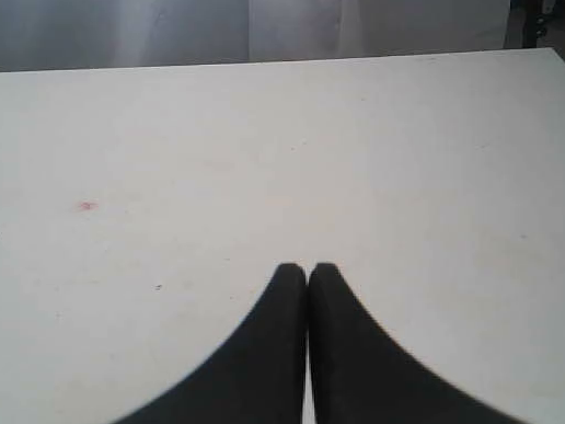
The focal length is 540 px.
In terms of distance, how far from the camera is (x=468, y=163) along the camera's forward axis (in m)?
0.467

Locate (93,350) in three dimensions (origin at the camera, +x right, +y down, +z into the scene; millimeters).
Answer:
(-116, 84, 342)

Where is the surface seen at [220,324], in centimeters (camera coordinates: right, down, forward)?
(-3.9, 7.2, 35.0)

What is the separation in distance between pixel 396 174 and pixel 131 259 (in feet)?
0.746

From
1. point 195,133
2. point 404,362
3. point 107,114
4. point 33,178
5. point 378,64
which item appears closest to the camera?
point 404,362

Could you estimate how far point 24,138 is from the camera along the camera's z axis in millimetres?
561

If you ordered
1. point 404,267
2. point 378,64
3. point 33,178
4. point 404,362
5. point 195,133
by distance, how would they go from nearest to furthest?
point 404,362 → point 404,267 → point 33,178 → point 195,133 → point 378,64

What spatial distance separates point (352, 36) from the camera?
0.787 meters

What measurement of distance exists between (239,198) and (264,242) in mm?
61

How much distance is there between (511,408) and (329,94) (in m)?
0.390

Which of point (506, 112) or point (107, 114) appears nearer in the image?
point (506, 112)

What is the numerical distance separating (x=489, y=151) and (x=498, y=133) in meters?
0.036

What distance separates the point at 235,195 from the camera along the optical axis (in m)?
0.458

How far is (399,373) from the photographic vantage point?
0.074 meters

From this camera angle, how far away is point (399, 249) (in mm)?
390

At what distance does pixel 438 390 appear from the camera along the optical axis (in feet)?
0.225

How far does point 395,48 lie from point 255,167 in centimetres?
42.3

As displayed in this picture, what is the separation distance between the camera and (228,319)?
1.156ft

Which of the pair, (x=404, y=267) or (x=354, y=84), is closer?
(x=404, y=267)

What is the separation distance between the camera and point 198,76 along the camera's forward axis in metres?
0.659

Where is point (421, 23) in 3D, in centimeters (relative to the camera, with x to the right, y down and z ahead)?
(20.6, -28.0, 78.6)

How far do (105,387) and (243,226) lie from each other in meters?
0.154

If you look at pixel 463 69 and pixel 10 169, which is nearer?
pixel 10 169
